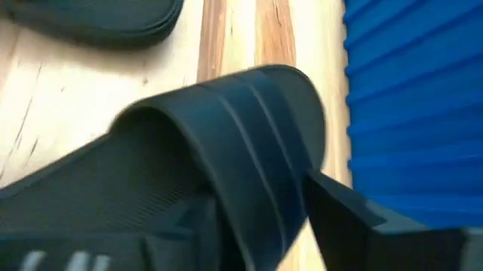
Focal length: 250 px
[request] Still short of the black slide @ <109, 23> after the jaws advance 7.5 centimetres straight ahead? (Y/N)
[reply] N.
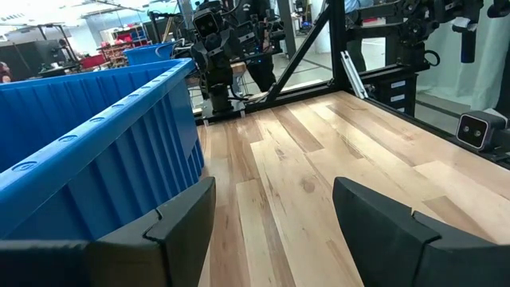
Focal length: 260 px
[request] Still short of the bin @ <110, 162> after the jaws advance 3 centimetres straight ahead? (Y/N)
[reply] Y.
